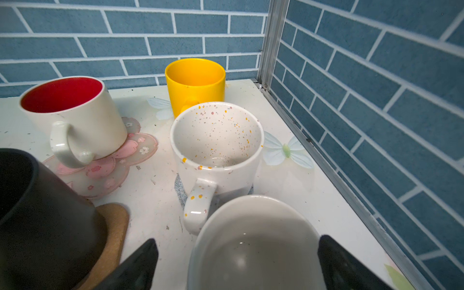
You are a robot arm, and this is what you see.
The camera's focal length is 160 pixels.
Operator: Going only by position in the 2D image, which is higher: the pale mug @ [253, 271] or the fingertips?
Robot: the fingertips
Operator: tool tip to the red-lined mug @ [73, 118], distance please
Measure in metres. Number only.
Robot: 0.225
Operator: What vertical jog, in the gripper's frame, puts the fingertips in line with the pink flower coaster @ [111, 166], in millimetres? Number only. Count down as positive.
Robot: 37
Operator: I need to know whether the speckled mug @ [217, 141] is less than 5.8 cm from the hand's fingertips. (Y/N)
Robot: N
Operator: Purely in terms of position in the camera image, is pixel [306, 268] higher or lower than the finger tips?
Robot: lower
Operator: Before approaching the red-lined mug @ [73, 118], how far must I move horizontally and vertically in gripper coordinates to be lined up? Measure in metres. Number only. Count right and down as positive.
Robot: [-0.187, -0.035]
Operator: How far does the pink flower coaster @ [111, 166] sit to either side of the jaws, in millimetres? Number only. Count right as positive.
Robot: -181
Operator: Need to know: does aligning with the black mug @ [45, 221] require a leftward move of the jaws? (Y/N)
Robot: Y
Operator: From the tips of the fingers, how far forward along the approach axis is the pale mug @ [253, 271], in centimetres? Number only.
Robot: 3.4
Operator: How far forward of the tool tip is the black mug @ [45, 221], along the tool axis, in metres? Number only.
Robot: 0.014
